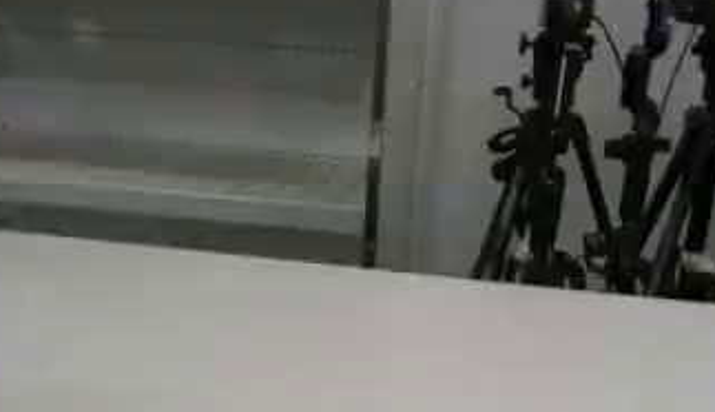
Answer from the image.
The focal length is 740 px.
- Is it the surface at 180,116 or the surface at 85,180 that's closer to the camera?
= surface at 85,180
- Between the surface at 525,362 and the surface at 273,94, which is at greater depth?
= surface at 273,94
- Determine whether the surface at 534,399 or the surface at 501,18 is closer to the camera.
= surface at 534,399
